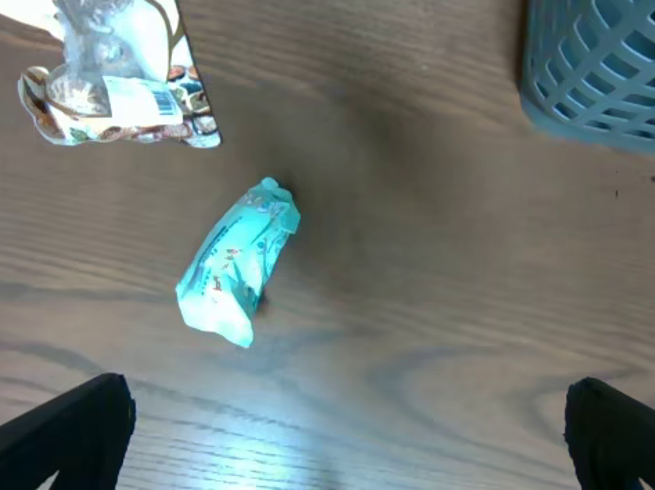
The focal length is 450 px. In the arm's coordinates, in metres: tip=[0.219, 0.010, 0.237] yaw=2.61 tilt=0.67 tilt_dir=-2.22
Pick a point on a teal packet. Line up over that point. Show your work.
Teal packet: at (226, 277)
Where the gripper would land: (314, 354)
Offset right in the image ~ -0.059 m
Offset up in the image ~ 0.050 m
Image right, in the arm's axes = (cos(yaw), sin(yaw)) = (cos(2.61), sin(2.61)) = (-0.862, 0.507)
Image up, in the arm's axes = (-sin(yaw), cos(yaw)) = (-0.507, -0.862)
Move = offset right * image right + offset up * image up = -0.059 * (-0.862, 0.507) + 0.050 * (-0.507, -0.862) = (0.026, -0.073) m
Target = tip + move = (0.219, 0.010) + (0.026, -0.073) = (0.245, -0.063) m
Distance to move = sqrt(0.026**2 + (-0.073)**2) = 0.077 m
Lined up already (within 0.02 m)? 0.077 >= 0.02, so no
